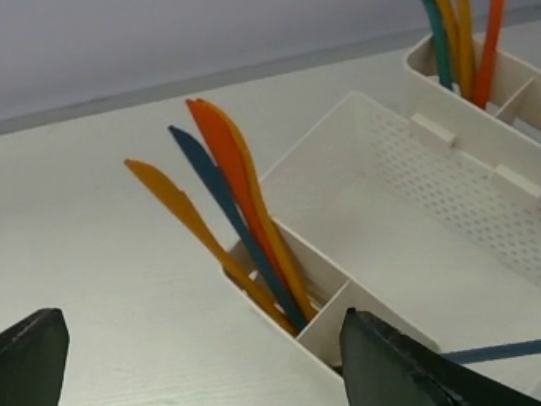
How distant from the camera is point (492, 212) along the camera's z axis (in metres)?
0.414

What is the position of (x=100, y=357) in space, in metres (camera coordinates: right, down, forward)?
(-0.133, 0.121, 0.464)

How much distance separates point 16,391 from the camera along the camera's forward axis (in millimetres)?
106

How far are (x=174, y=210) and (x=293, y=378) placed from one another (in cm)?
18.2

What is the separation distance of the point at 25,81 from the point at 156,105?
0.463 ft

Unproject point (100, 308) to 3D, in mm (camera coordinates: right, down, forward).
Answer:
(-139, 86, 486)

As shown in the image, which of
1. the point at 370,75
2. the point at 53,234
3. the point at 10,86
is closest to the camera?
the point at 53,234

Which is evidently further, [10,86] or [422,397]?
[10,86]

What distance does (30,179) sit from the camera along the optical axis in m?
0.574

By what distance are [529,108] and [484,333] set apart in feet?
0.492

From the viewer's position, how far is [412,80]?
14.87 inches

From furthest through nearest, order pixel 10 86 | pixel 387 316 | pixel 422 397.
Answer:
1. pixel 10 86
2. pixel 387 316
3. pixel 422 397

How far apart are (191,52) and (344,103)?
0.750 feet

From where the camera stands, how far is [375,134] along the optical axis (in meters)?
0.450

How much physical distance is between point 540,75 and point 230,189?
0.188 m

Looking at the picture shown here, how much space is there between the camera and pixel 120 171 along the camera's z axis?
559mm

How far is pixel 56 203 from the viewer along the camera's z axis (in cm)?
55.3

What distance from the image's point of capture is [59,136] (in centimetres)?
59.7

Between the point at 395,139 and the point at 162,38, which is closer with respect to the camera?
the point at 395,139

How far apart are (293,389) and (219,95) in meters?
0.289

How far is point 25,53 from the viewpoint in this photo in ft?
1.895

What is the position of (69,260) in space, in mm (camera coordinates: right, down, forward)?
(-175, 50, 517)
